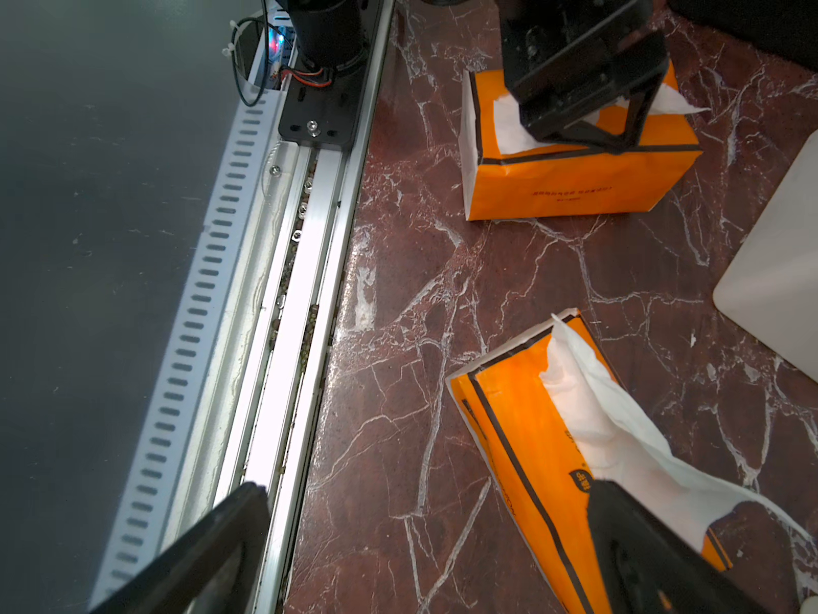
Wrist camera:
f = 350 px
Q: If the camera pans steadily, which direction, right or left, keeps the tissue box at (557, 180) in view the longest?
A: right
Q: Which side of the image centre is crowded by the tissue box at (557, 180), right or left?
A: right
